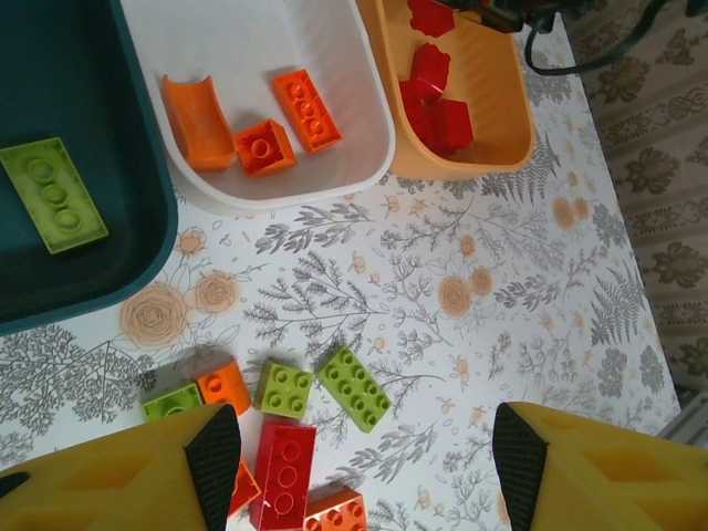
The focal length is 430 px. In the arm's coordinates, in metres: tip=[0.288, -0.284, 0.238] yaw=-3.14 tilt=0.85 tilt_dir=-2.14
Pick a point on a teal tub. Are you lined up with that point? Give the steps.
Teal tub: at (112, 254)
Going straight down, the gripper lands at: (192, 391)
Error right in the picture ≈ -0.050 m
Error up in the picture ≈ 0.083 m
Picture right, in the arm's axes = (cos(yaw), sin(yaw)) = (cos(-3.14), sin(-3.14)) = (-1.000, -0.002)
Picture up, in the arm's axes = (-sin(yaw), cos(yaw)) = (0.002, -1.000)
Move = error right × picture right + error up × picture up = -0.050 × (-1.000, -0.002) + 0.083 × (0.002, -1.000) = (0.050, -0.083) m
Goal = tip + move = (0.288, -0.284) + (0.050, -0.083) = (0.338, -0.367) m
Distance to move = √(0.050² + (-0.083)²) = 0.097 m
Lined up (within 0.02 m)? 0.097 ≥ 0.02, so no
